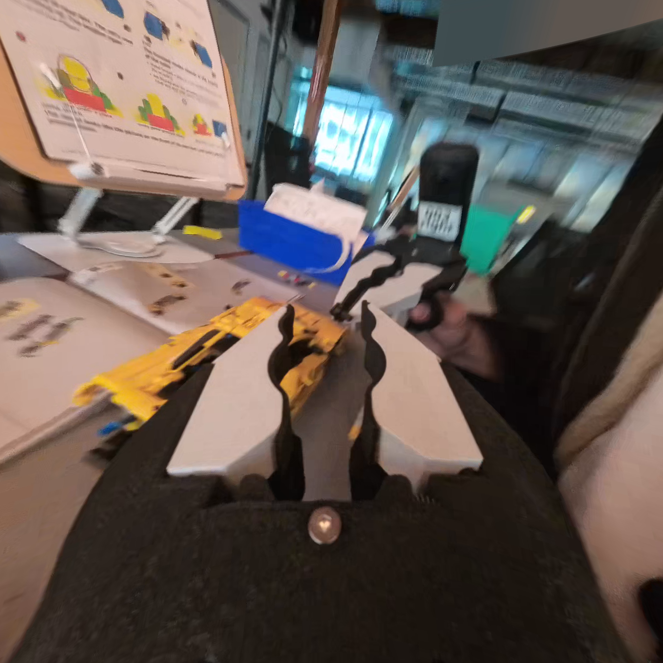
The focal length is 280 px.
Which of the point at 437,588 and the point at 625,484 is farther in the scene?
the point at 625,484

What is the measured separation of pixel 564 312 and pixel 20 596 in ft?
1.484

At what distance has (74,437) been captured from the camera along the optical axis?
188 mm

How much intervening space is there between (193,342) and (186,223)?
3.201 meters

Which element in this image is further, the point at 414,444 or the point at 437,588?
the point at 414,444

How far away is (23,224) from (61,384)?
237.2 centimetres

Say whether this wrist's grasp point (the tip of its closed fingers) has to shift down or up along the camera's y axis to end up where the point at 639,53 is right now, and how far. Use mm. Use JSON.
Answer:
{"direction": "up", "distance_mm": 3456}

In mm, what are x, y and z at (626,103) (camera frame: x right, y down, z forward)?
(4010, -3092, 3776)

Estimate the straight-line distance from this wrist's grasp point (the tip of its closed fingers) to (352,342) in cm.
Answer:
26.6

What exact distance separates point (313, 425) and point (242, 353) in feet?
0.585

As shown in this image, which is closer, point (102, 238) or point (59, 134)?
point (59, 134)

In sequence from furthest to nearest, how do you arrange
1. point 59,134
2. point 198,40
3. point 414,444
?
point 198,40 → point 59,134 → point 414,444

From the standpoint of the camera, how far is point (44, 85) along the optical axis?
0.275 m

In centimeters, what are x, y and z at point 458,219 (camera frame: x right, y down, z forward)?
(11.5, -10.1, 25.1)

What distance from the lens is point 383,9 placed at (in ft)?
13.822

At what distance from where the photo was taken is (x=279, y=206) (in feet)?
2.213

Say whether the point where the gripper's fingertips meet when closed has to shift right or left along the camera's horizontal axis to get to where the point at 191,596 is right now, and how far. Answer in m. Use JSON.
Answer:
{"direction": "left", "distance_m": 0.021}

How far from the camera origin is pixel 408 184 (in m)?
1.444

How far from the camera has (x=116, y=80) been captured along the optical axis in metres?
0.328

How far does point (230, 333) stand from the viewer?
0.230m

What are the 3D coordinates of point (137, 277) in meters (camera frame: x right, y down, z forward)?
(-0.246, -0.068, 0.354)

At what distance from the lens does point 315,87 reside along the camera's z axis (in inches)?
150.61

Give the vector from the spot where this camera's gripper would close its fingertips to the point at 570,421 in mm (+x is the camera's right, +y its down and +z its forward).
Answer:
(222, 98, 106)

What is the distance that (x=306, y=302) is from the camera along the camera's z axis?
19.35 inches

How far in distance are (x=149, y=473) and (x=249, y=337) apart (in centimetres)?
5.4

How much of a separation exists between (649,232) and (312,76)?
497.3 cm

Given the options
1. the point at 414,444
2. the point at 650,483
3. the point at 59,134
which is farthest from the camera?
the point at 59,134
